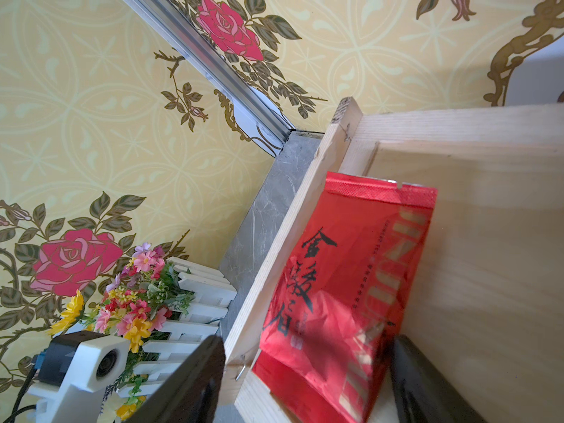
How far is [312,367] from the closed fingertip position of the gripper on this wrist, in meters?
0.008

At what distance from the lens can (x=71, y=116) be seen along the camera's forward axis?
41.8 centimetres

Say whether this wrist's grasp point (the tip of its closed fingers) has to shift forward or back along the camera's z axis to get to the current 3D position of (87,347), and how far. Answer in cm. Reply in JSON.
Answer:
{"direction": "forward", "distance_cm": 10.4}

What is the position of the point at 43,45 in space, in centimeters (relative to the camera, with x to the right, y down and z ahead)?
(-34.5, -22.5, 38.0)

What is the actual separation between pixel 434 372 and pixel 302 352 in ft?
0.158

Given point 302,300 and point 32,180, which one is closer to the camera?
point 302,300

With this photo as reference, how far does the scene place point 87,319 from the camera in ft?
1.428

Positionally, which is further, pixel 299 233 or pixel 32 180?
pixel 32 180

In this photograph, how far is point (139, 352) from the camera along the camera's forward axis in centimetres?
41.6

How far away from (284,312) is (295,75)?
400 mm

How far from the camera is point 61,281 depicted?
0.470 meters

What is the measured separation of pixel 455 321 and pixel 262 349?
0.083 m

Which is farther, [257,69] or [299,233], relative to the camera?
[257,69]

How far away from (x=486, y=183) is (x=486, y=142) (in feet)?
0.064

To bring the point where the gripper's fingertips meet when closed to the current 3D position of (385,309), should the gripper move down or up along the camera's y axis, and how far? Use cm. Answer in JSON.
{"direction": "up", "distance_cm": 1.7}

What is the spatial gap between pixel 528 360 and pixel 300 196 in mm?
114

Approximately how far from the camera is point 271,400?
0.388 feet

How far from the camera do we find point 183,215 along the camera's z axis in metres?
0.566

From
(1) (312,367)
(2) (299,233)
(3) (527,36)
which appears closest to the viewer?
(1) (312,367)

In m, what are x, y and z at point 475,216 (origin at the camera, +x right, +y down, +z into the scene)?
(0.082, 0.002, 0.094)

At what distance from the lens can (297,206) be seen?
14.4 centimetres

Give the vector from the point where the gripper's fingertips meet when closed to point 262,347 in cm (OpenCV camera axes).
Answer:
(-1.8, 0.8, 1.7)

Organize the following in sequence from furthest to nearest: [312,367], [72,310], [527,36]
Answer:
[72,310], [527,36], [312,367]

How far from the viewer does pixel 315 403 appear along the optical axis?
9.2 centimetres

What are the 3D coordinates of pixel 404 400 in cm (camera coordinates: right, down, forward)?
(4.2, 6.1, 7.8)

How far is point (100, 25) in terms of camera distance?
16.10 inches

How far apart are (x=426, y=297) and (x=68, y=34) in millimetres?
560
